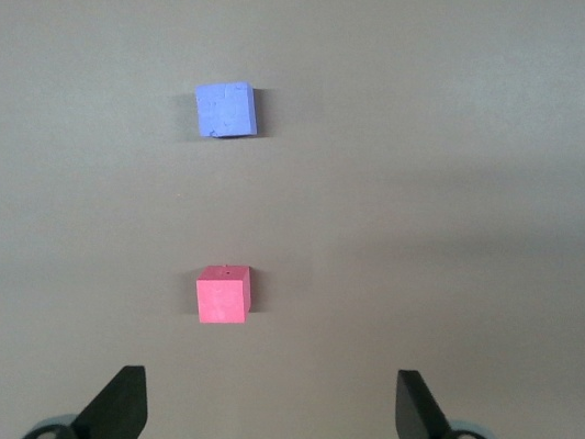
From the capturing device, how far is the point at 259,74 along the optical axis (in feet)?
1.797

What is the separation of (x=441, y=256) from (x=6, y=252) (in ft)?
2.014

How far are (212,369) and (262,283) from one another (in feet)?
0.512

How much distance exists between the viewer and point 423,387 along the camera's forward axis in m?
0.133

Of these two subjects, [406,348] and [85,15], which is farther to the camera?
[406,348]

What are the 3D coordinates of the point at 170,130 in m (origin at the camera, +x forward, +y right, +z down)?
(0.565, -0.160, -0.117)

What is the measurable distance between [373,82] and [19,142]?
0.476m

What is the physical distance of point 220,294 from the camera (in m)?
0.544

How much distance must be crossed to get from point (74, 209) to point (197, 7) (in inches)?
12.37

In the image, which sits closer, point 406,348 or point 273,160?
point 273,160

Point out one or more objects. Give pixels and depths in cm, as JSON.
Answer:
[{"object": "red-pink cube", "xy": [223, 294], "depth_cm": 54.4}, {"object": "purple cube", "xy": [226, 110], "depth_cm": 50.2}]

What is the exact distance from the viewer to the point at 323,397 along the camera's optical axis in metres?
0.628

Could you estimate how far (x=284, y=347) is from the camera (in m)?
0.615

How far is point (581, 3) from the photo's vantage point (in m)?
0.518

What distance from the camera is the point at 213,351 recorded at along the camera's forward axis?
2.039 feet

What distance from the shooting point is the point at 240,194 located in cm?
57.7

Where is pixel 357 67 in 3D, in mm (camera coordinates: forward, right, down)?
(541, 82, -192)
